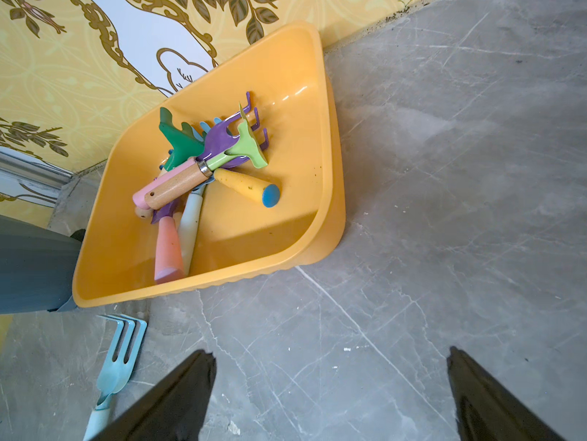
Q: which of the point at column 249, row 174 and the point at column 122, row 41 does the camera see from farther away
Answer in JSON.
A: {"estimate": "point at column 122, row 41"}
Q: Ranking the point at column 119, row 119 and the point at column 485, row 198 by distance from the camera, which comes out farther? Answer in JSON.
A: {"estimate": "point at column 119, row 119"}
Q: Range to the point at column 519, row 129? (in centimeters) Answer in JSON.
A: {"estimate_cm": 18.5}
